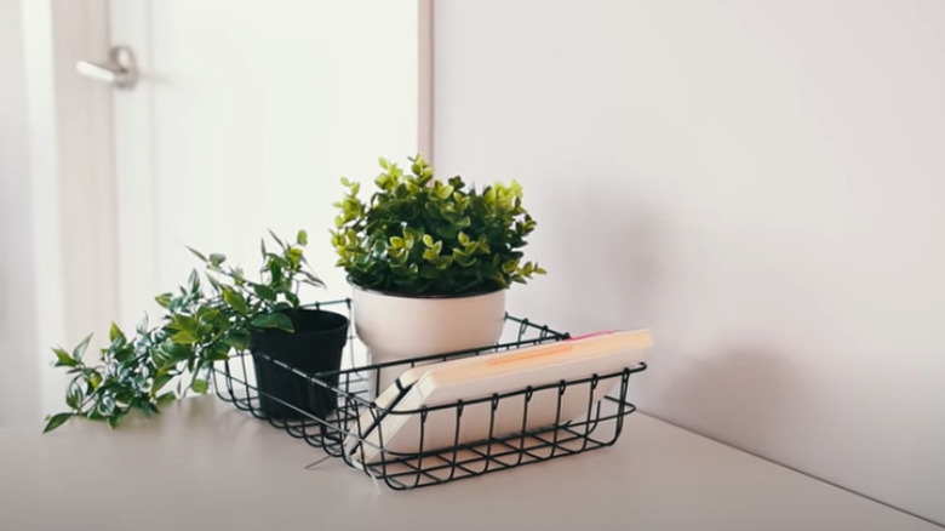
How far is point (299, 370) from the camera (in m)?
0.865
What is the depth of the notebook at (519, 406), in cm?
77.0
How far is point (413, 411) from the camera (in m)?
0.797
